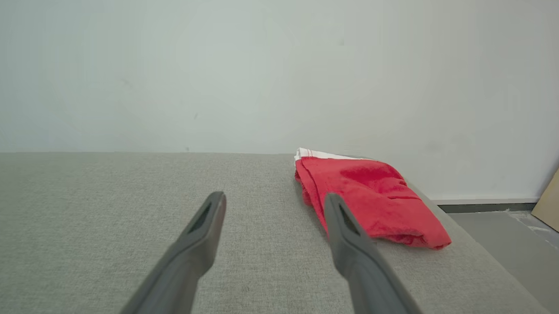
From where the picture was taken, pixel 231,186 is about 0.336 m away.
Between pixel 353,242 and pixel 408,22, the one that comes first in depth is pixel 353,242.
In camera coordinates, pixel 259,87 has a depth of 0.650 m.
